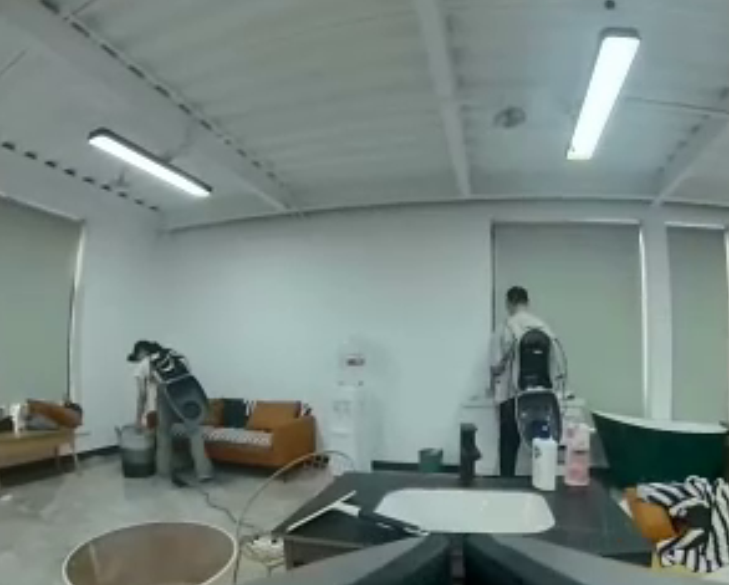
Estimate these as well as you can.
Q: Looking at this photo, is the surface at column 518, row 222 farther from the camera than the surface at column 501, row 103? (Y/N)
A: Y
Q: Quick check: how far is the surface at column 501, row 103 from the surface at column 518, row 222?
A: 1.39 meters
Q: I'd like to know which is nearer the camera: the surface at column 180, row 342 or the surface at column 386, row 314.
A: the surface at column 386, row 314
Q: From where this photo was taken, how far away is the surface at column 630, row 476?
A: 2.24 meters
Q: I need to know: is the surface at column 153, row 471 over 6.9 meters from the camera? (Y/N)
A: N
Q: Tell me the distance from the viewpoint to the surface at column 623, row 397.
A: 2.84 meters
